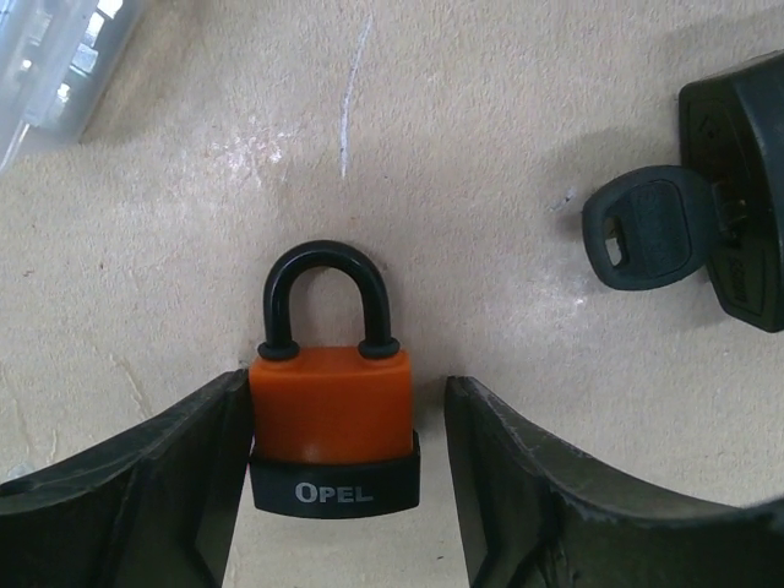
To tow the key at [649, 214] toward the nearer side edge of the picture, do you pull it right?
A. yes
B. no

A

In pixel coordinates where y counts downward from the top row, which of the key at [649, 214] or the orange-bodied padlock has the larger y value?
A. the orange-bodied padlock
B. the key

A

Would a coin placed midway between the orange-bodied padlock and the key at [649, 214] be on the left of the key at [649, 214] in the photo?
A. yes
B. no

A

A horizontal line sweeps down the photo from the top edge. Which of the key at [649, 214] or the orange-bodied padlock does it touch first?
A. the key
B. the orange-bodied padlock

A

